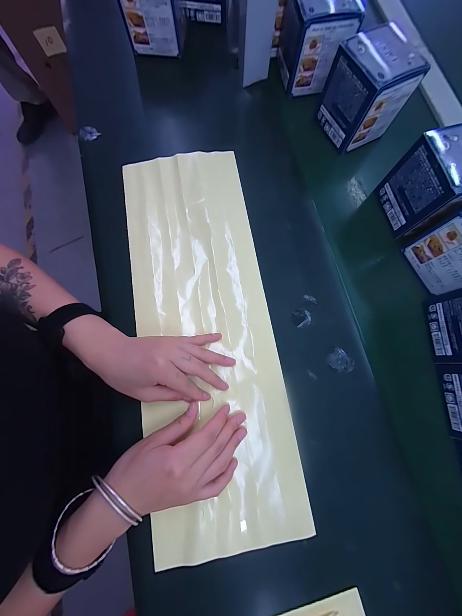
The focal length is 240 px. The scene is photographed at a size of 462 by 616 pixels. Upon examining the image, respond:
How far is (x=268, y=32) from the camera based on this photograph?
0.334m

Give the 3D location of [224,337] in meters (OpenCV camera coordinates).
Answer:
(-0.008, 0.037, 0.295)

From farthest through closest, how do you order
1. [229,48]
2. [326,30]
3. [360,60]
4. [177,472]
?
[229,48], [326,30], [360,60], [177,472]

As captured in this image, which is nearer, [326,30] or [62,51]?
[326,30]

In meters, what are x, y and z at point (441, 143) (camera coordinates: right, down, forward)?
(0.228, -0.177, 0.258)

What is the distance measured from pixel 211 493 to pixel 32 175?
1.639m

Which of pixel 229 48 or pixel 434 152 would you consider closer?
pixel 434 152

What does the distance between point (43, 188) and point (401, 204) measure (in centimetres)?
154.2

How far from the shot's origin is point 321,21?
0.302 m

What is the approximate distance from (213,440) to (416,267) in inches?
13.10

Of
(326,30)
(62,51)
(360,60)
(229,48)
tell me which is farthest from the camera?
(62,51)

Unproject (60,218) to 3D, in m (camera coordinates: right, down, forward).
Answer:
(-0.845, -0.443, 1.183)

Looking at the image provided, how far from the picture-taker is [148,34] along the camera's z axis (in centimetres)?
36.3

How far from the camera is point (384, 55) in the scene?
28.9cm

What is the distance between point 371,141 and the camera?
0.365 m

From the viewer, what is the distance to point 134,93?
40.74 inches

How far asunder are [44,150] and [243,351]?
1594 mm

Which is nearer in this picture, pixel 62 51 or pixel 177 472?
pixel 177 472

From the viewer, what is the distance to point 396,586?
0.786 ft

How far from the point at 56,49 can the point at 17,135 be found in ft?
1.744

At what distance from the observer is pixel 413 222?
30.1cm

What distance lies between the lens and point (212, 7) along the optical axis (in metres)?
0.392

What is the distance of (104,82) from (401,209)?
1.390m
